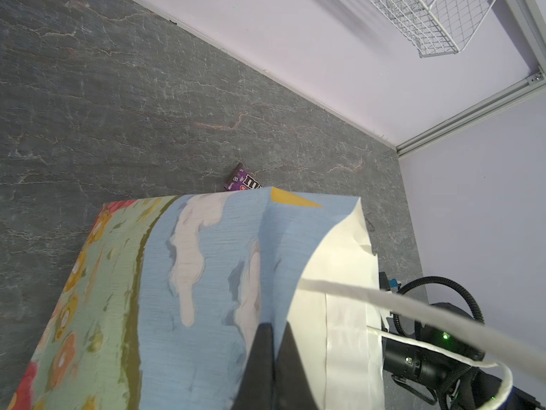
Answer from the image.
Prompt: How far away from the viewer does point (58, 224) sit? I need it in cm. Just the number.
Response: 26.9

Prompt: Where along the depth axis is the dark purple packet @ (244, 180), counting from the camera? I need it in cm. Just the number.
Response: 41.3

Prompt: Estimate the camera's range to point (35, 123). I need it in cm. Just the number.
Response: 28.3

